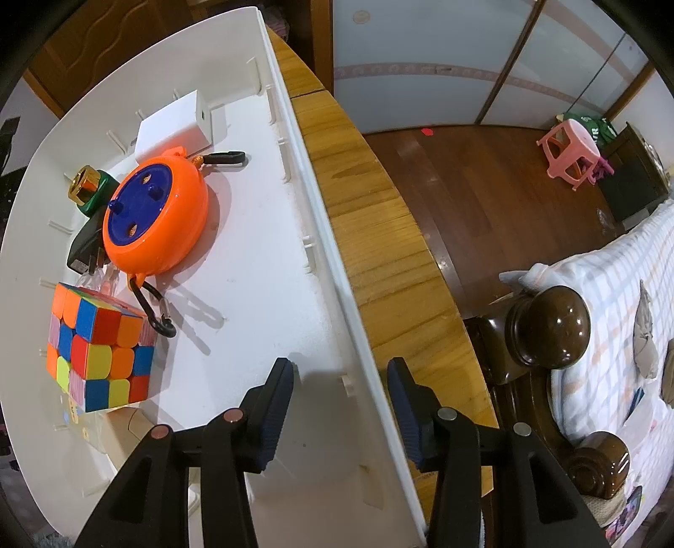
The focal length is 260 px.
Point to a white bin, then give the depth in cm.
(320, 236), 4.9 cm
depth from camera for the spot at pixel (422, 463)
around 6.6 cm
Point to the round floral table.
no round floral table in view
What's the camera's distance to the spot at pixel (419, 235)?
around 14.1 cm
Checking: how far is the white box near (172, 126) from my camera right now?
around 12.1 cm
